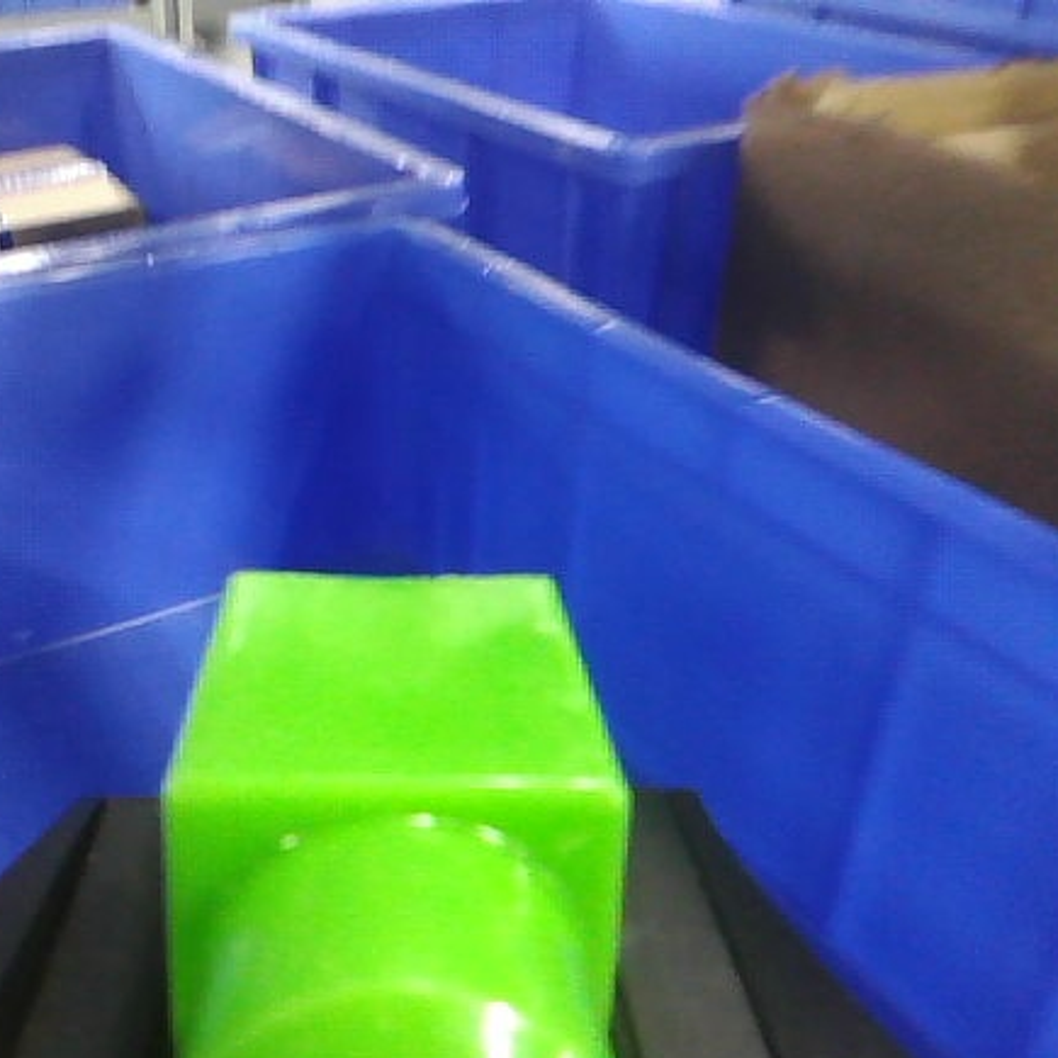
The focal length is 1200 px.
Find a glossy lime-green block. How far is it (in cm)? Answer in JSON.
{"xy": [392, 733], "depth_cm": 9.3}
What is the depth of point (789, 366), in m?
0.575
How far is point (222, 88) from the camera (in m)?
0.695
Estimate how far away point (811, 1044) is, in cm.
7.7
